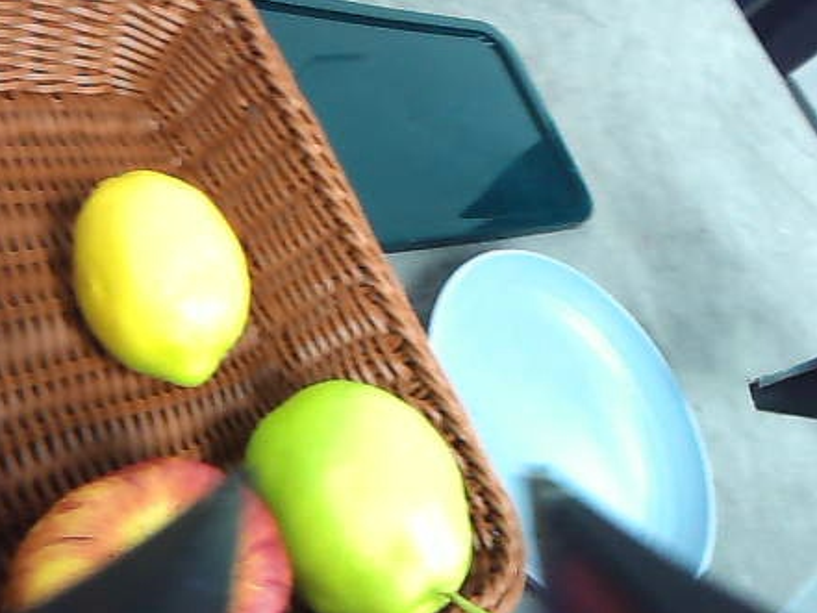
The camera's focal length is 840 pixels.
**Question:** Which horizontal and vertical shift centers the end effector on the red apple at (100,519)? Tell me briefly.
**Answer:** Shift it 72 millimeters to the left and 49 millimeters down.

**Question:** Along the gripper's pointing direction, would the red apple at (100,519) lie beyond a 90 millimeters advance?
**Answer:** No.

**Question:** left or right of the jaws: the yellow lemon at (162,282)
Tell me briefly.
**Answer:** It's left for the yellow lemon at (162,282).

**Question:** Forward distance along the approach axis, fingertips to the yellow lemon at (162,282)? Tell me briefly.
**Answer:** The yellow lemon at (162,282) is 146 millimeters ahead.

